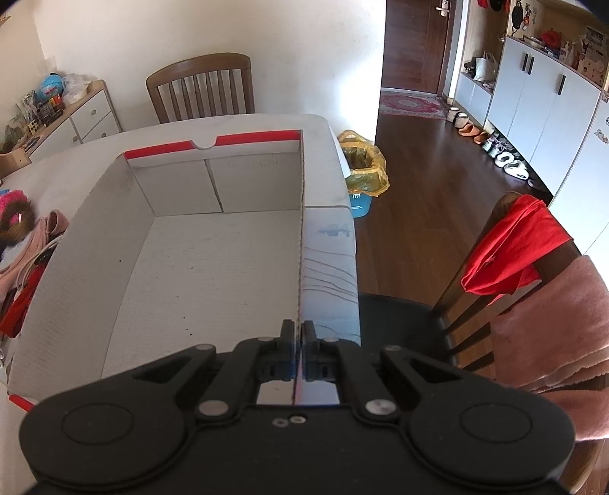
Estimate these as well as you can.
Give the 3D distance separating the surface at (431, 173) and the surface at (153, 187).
166.8 cm

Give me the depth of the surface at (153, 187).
27.4 cm

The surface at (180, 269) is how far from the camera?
25.6 cm

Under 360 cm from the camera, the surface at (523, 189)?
yes

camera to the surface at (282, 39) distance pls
89.0 cm

